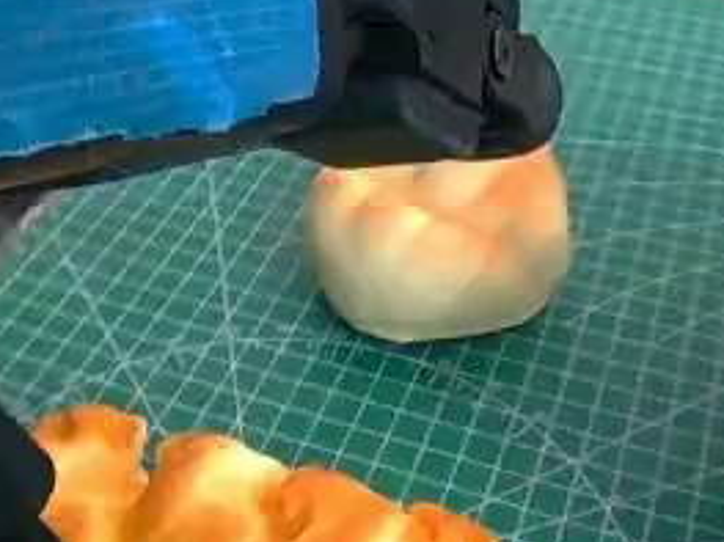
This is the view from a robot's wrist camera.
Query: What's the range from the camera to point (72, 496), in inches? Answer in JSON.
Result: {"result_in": 8}
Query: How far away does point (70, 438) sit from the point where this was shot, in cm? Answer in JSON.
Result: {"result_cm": 22}
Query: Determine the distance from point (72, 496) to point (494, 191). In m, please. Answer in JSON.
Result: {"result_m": 0.14}
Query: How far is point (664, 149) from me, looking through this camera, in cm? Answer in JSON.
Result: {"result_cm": 38}
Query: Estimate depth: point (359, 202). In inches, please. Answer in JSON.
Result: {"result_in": 12}
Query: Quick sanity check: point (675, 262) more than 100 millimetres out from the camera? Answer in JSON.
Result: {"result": true}
